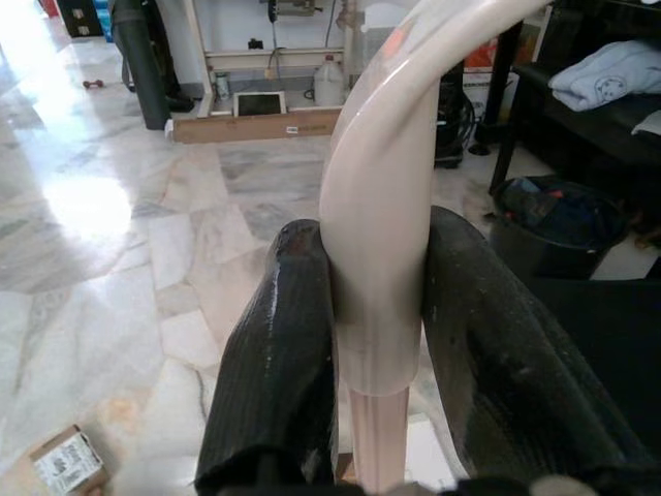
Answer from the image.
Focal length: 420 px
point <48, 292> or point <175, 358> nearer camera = point <175, 358>
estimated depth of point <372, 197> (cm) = 7.0
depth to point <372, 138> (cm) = 6.4
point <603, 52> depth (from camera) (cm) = 97.1
